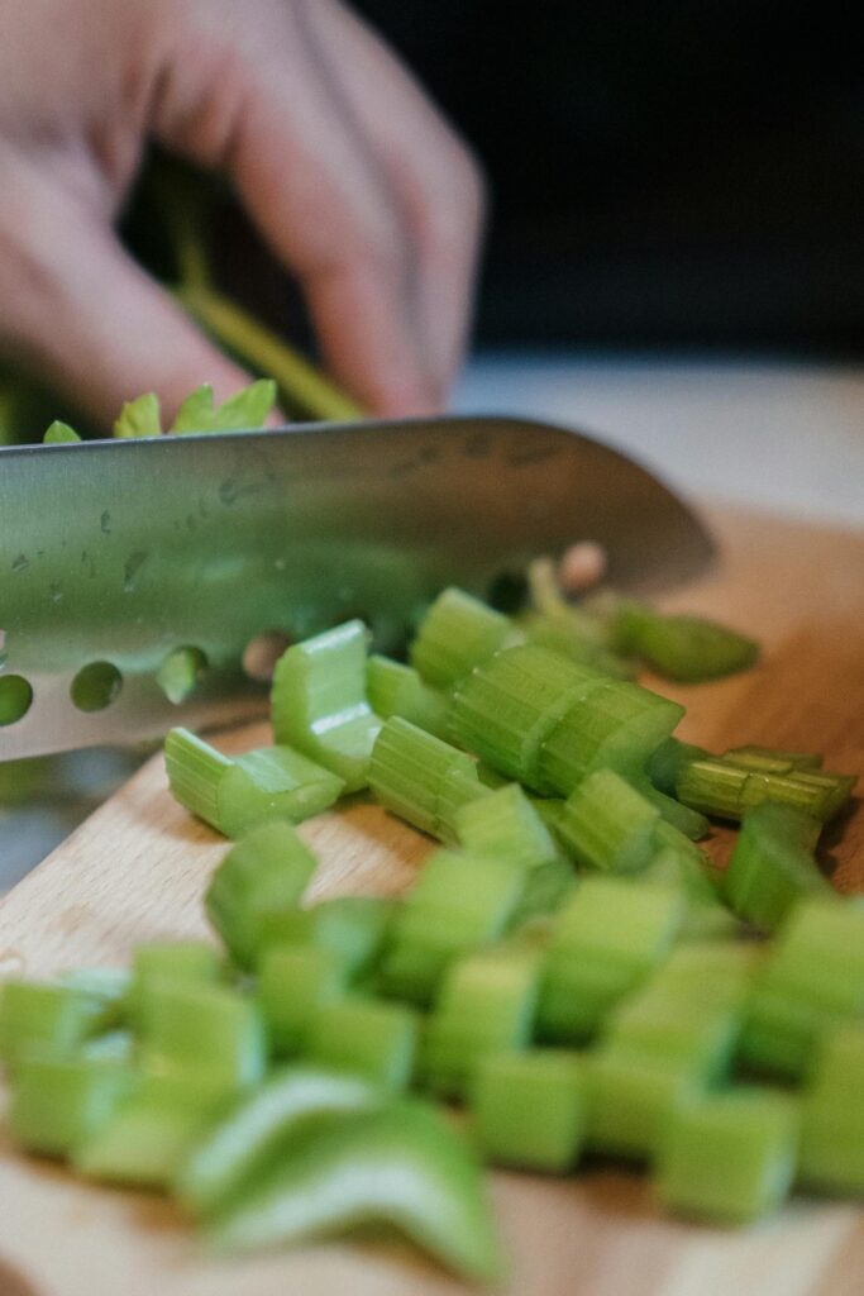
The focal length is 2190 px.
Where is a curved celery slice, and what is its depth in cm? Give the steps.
Pixel: (376, 1190)
Edge pixels: (218, 1216), (485, 1190)
Size in the image = sqrt((485 - 218)**2 + (1216 - 1190)**2) = 268 px
True size ~ 3.3 cm
Distance from the camera = focal length * true size / size in the image = 2190 * 3.3 / 268 = 27.0 cm
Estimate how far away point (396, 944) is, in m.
0.30
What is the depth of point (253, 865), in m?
0.32
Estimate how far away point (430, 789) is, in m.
0.36
